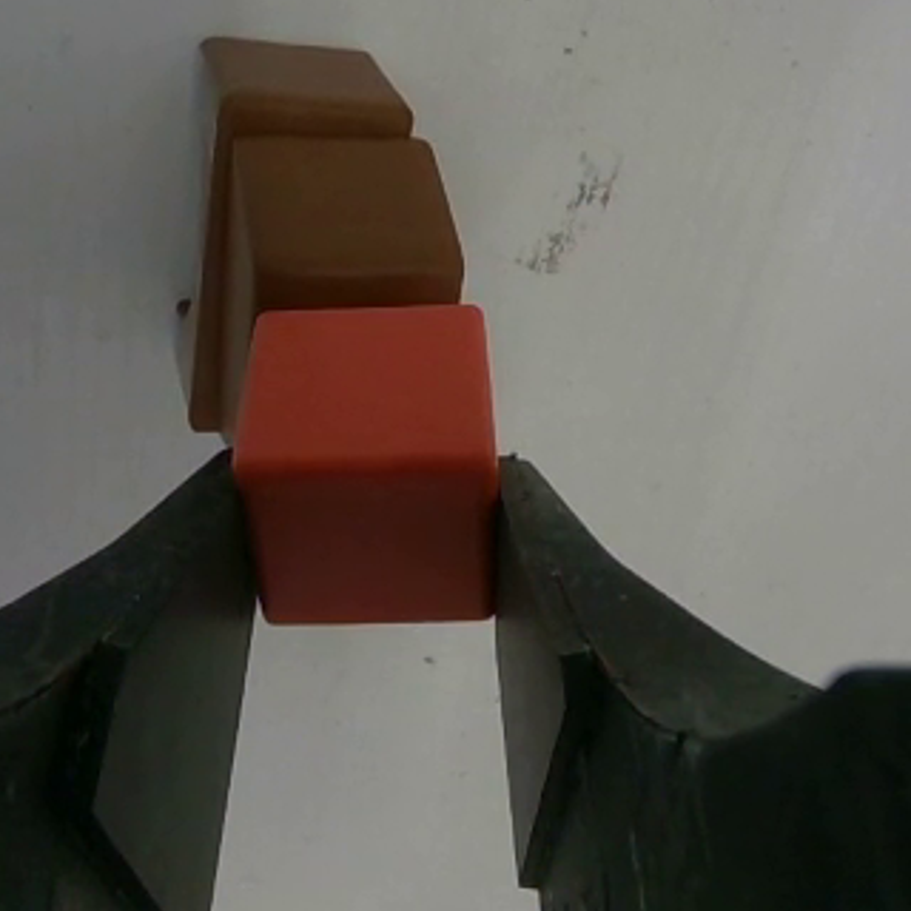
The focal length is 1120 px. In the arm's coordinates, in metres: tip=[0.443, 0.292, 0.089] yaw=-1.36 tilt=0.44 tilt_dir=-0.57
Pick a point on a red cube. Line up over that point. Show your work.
Red cube: at (365, 439)
Going straight down, the gripper lands at: (374, 477)
Gap right in the image ≈ -0.005 m
Gap up in the image ≈ 0.016 m
Image right, in the arm's axes = (cos(yaw), sin(yaw)) = (cos(-1.36), sin(-1.36)) = (0.209, -0.978)
Image up, in the arm's axes = (-sin(yaw), cos(yaw)) = (0.978, 0.209)
Move = gap right × image right + gap up × image up = -0.005 × (0.209, -0.978) + 0.016 × (0.978, 0.209) = (0.015, 0.008) m
Target = tip + move = (0.443, 0.292) + (0.015, 0.008) = (0.458, 0.300) m
Distance to move = √(0.015² + 0.008²) = 0.017 m
Lined up to begin with (within 0.02 m)? 0.017 < 0.02, so yes
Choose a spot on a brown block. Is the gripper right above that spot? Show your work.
Brown block: at (274, 86)
Going straight down, the gripper lands at: (374, 477)
Gap right in the image ≈ -0.001 m
Gap up in the image ≈ 0.038 m
Image right, in the arm's axes = (cos(yaw), sin(yaw)) = (cos(-1.36), sin(-1.36)) = (0.209, -0.978)
Image up, in the arm's axes = (-sin(yaw), cos(yaw)) = (0.978, 0.209)
Move = gap right × image right + gap up × image up = -0.001 × (0.209, -0.978) + 0.038 × (0.978, 0.209) = (0.037, 0.009) m
Target = tip + move = (0.443, 0.292) + (0.037, 0.009) = (0.480, 0.301) m
Distance to move = √(0.037² + 0.009²) = 0.038 m
Lined up (within 0.02 m)? 0.038 ≥ 0.02, so no
